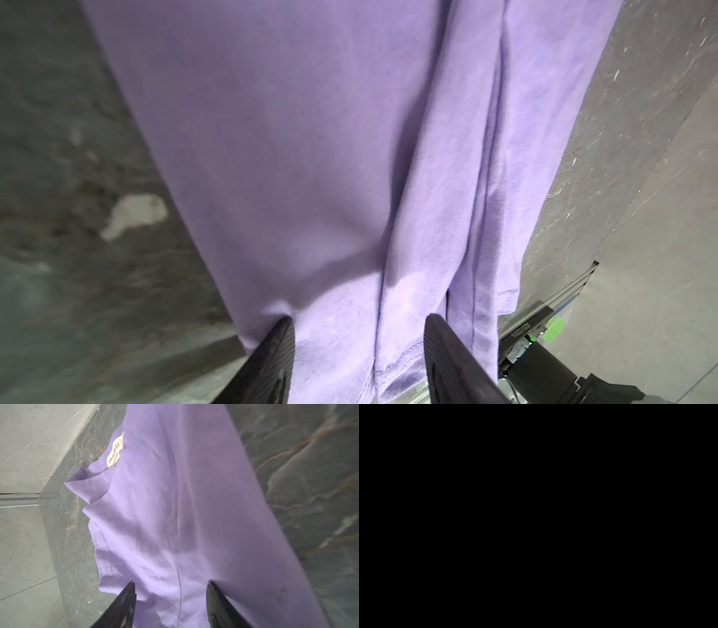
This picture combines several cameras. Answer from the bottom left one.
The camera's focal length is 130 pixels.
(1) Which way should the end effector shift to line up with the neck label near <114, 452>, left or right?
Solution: That's left.
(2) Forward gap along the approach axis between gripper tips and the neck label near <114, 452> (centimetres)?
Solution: 8.3 centimetres more.
